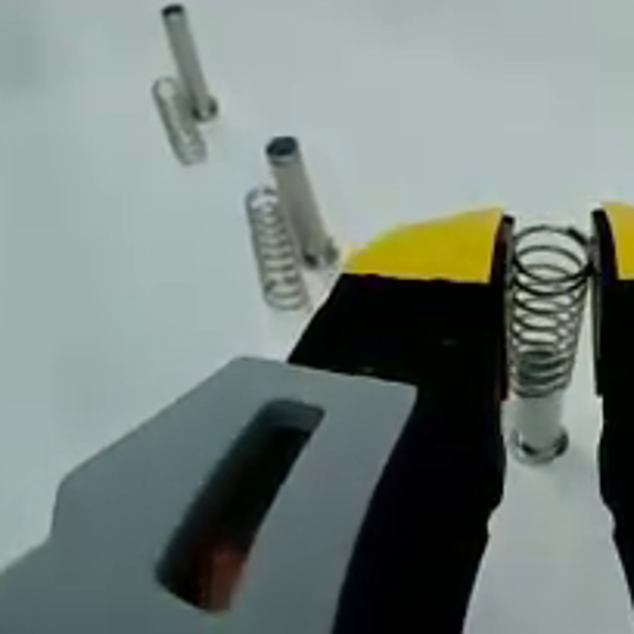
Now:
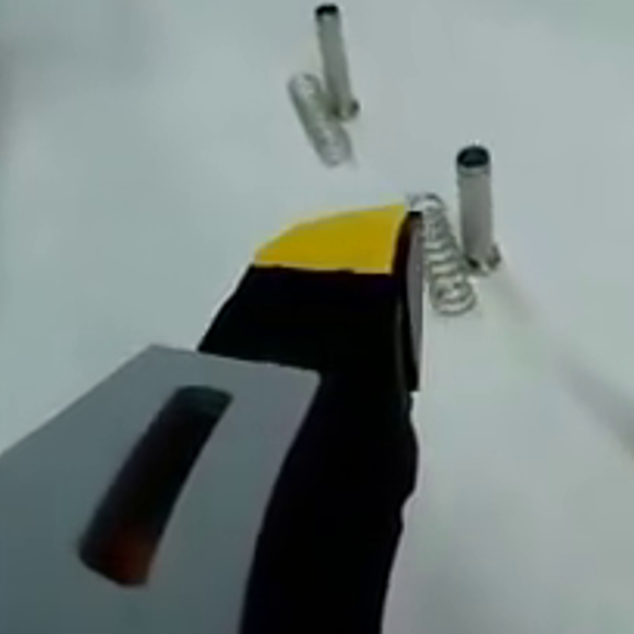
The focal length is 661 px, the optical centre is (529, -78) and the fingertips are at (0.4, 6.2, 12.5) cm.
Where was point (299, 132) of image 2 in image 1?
[162, 133]
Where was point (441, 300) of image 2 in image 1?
[273, 294]
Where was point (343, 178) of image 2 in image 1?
[196, 176]
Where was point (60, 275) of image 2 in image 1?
out of view
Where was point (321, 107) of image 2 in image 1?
[180, 107]
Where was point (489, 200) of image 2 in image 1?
[310, 192]
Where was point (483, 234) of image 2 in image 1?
[314, 228]
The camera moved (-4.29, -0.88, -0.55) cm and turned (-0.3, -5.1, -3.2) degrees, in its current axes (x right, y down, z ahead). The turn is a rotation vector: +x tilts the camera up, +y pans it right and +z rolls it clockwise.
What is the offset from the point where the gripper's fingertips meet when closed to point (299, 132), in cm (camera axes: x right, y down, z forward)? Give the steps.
In image 1: (162, 133)
Lens distortion: too large to triangulate
Estimated depth ≈ 29.1 cm
Right of the camera ≈ -11.0 cm
Down from the camera ≈ 10.0 cm
From the fingertips = (right, down, depth) - fingertips = (-11.0, 10.0, 29.1) - (0.4, 6.2, 12.5) = (-11.4, 3.8, 16.6) cm
Between the fingers? no
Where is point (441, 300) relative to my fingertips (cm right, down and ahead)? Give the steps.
In image 1: (273, 294)
Lens distortion: too large to triangulate
Estimated depth ≈ 20.9 cm
Right of the camera ≈ -3.2 cm
Down from the camera ≈ 13.7 cm
From the fingertips = (right, down, depth) - fingertips = (-3.2, 13.7, 20.9) - (0.4, 6.2, 12.5) = (-3.6, 7.5, 8.4) cm
Between the fingers? no
